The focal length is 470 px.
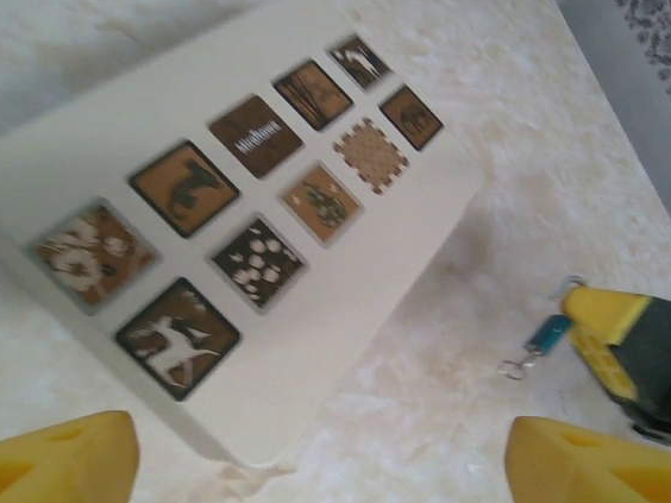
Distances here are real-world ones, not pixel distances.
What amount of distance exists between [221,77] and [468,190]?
16.6cm

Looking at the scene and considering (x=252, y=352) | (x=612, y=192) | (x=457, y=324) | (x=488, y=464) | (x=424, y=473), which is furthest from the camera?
(x=612, y=192)

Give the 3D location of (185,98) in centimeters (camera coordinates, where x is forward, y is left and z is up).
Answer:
(23.4, 7.6, 7.7)

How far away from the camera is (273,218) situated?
9.13 inches

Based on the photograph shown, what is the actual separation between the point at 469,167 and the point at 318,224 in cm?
12.9

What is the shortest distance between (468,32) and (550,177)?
0.616 feet

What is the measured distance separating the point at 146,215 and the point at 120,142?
1.49 inches

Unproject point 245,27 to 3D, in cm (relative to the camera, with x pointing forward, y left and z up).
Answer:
(27.0, 5.2, 12.9)

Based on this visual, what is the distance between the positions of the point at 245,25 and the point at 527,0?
20.17 inches

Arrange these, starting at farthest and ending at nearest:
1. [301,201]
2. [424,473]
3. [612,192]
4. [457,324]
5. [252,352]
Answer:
[612,192] → [457,324] → [424,473] → [301,201] → [252,352]

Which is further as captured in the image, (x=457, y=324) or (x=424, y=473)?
(x=457, y=324)

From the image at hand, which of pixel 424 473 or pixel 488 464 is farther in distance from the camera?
pixel 488 464

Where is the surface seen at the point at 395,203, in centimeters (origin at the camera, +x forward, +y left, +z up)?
(27.2, -3.4, 2.7)

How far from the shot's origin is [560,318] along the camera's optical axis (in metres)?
0.279

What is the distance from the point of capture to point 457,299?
38.3cm

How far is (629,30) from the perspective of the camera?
2.151 ft

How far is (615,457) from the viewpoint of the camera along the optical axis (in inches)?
2.88

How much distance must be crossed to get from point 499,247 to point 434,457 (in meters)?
0.198

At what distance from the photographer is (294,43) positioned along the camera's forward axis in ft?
0.928

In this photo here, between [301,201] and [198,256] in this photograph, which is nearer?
[198,256]

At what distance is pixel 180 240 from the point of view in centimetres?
20.6

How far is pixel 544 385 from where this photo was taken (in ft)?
1.285

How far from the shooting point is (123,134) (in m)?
0.212
